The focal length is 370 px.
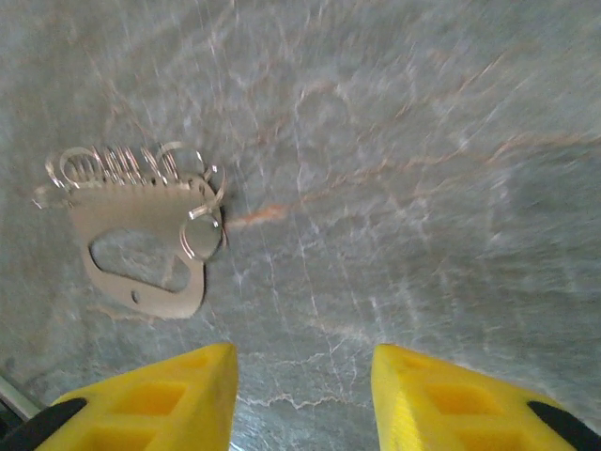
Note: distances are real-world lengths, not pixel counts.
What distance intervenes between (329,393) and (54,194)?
245 mm

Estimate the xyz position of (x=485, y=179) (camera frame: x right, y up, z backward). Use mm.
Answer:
(55, 13, -112)

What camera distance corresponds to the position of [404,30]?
4.75 inches

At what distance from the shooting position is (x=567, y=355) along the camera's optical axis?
4.07 inches

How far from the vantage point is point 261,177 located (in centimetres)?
16.0

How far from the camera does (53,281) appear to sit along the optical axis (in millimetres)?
283

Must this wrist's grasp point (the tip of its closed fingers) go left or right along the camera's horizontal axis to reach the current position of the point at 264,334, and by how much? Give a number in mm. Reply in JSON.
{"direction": "left", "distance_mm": 18}

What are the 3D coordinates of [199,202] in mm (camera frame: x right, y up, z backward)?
(-52, 10, -181)

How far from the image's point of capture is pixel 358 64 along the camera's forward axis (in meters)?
0.13

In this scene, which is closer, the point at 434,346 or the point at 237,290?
the point at 434,346

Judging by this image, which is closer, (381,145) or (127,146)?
(381,145)

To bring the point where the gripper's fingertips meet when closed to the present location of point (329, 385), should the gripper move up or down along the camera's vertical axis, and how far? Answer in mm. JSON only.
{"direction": "down", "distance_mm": 31}

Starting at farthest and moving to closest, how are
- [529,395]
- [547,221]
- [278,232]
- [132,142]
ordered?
[132,142]
[278,232]
[547,221]
[529,395]

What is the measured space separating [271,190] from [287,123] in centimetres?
2.9

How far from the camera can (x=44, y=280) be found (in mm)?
292

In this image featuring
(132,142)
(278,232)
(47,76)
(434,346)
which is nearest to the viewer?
(434,346)

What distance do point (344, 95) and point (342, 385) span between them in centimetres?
11.2

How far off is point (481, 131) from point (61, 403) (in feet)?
0.40

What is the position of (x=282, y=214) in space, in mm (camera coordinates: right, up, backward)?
(-9, 3, -156)

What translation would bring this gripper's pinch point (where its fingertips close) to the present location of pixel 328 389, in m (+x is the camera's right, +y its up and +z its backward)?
(0.009, -0.033, -0.055)

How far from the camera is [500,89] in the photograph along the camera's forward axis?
0.11m

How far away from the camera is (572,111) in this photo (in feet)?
0.32

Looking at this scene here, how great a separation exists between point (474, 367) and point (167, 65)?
192 millimetres

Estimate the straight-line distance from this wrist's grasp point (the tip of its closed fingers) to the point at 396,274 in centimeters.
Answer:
5.1

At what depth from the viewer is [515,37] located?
10.4 centimetres

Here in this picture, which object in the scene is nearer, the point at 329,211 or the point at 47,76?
the point at 329,211

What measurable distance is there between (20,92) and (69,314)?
17.8 cm
